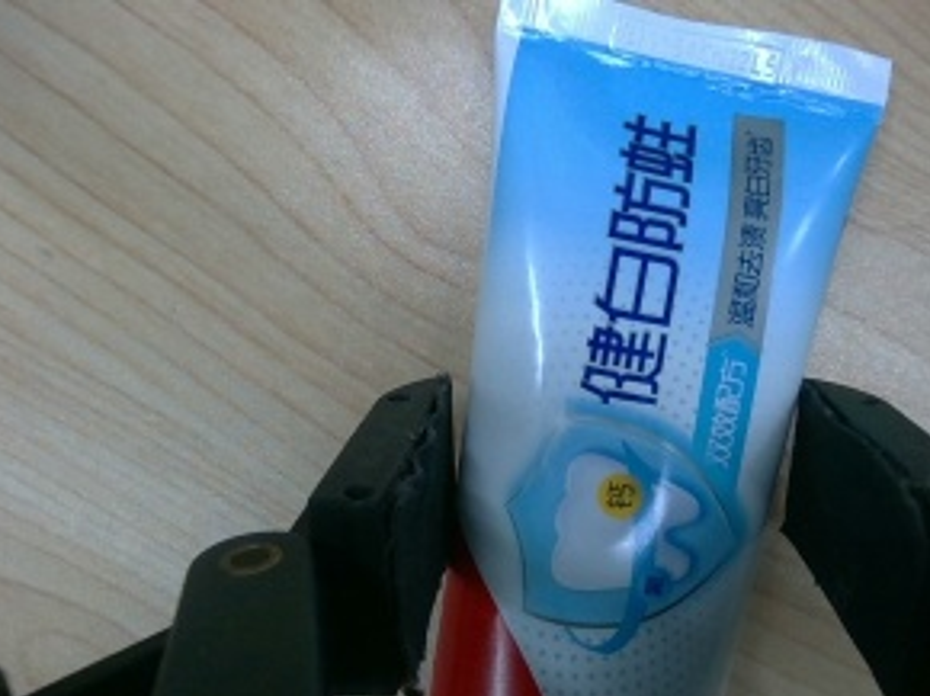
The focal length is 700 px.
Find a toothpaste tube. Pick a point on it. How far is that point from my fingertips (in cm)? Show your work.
Where the fingertips would meet: pixel (618, 425), depth ≈ 11.2 cm
Toothpaste tube: pixel (691, 129), depth ≈ 9.6 cm
Forward = object depth - fingertip depth = 9.6 - 11.2 = -1.6 cm
Right of the fingertips ≈ 0.9 cm
Down from the fingertips ≈ -4.2 cm
Total distance = √(forward² + right² + down²) = √((-1.6)² + 0.9² + (-4.2)²) = 4.6 cm
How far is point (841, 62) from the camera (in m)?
0.102
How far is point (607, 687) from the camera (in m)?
0.082
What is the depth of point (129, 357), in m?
0.114
